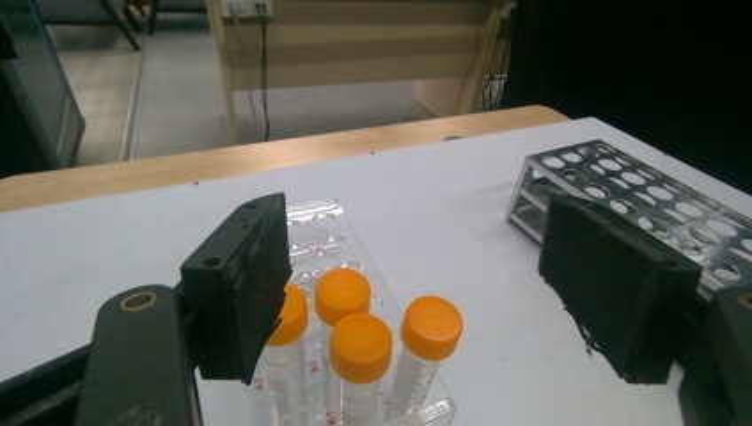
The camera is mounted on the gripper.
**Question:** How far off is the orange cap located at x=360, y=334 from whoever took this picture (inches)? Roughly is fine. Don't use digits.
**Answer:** Five inches

